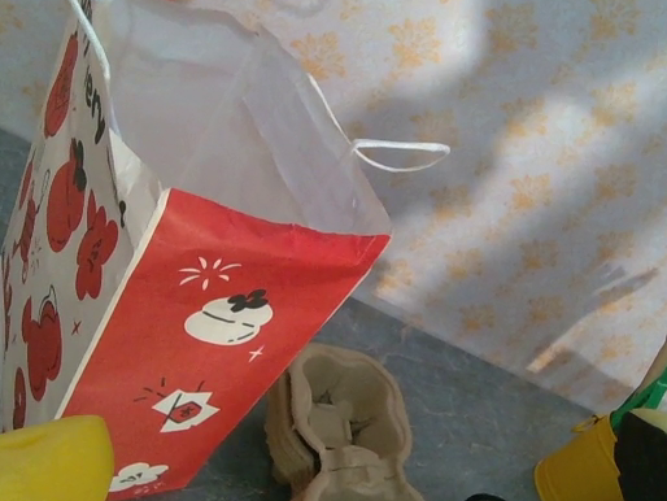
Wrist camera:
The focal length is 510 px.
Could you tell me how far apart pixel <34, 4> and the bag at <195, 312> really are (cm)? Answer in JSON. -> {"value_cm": 43.3}
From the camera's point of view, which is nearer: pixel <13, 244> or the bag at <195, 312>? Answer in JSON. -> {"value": "bag at <195, 312>"}
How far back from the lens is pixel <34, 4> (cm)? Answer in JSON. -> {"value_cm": 48.8}
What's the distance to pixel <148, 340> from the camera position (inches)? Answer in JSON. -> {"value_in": 8.7}
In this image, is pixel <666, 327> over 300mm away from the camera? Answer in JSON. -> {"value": true}
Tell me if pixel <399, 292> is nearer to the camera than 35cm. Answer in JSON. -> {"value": false}
